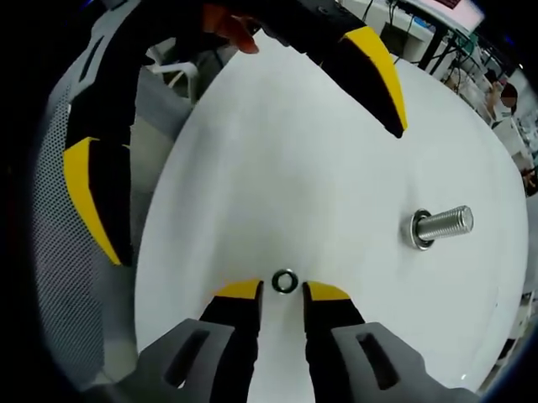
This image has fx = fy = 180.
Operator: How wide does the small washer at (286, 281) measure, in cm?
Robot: 1.9 cm.
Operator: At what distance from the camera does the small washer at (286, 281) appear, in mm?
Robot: 123 mm.
